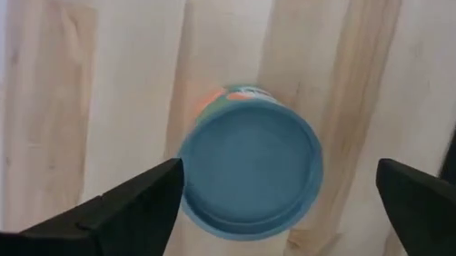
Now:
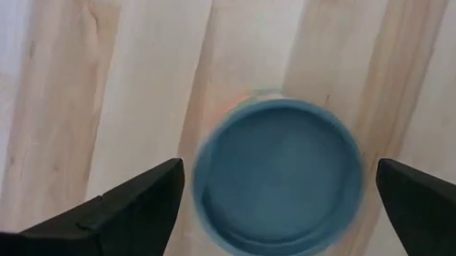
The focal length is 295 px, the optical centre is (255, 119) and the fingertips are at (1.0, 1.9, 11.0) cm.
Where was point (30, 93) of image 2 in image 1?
[17, 97]
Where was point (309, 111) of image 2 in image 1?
[275, 109]
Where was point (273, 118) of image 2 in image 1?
[244, 116]
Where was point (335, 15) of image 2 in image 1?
[303, 6]
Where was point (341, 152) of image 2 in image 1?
[304, 141]
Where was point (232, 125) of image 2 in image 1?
[207, 124]
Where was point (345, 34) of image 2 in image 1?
[313, 24]
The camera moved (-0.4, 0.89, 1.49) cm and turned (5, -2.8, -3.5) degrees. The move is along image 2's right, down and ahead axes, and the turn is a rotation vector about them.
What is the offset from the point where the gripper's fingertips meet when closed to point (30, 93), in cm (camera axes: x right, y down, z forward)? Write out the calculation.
Same point in image 1: (17, 97)
Lens distortion: small
With the camera's turn undone = (17, 97) rotated by (-5, 2.8, 3.5) degrees = (42, 110)
Parallax in y = 110 - 93 = 17 px
Pixels from centre = 110 - 119 = -9 px
Depth = (focal length * move down - pixels from centre * move ahead) / parallax = (295 * 0.89 - (-9) * 1.49) / 17 = (262.55 - (-13.41)) / 17 = 275.96 / 17 = 16.2 cm
Right of the camera ~ -12.5 cm
Down from the camera ~ -1.5 cm
From the fingertips = (right, down, depth) - fingertips = (-12.5, -1.5, 16.2) - (1.0, 1.9, 11.0) = (-13.5, -3.4, 5.2) cm
Between the fingers? no
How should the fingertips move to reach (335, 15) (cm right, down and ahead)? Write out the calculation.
Same point in image 1: (303, 6)
Lens distortion: small
With the camera's turn undone = (303, 6) rotated by (-5, 2.8, 3.5) degrees = (322, 37)
Parallax in y = 37 - 15 = 22 px
Pixels from centre = 37 - 119 = -82 px
Depth = (focal length * move down - pixels from centre * move ahead) / parallax = (295 * 0.89 - (-82) * 1.49) / 22 = (262.55 - (-122.18)) / 22 = 384.73 / 22 = 17.5 cm
Right of the camera = (x - centre x) * depth / focal length = (335 - 255) * 17.5 / 295 = 4.7 cm
Down from the camera = (y - centre y) * depth / focal length = (15 - 119) * 17.5 / 295 = -6.2 cm
From the fingertips = (right, down, depth) - fingertips = (4.7, -6.2, 17.5) - (1.0, 1.9, 11.0) = (3.7, -8.1, 6.5) cm
Between the fingers? no
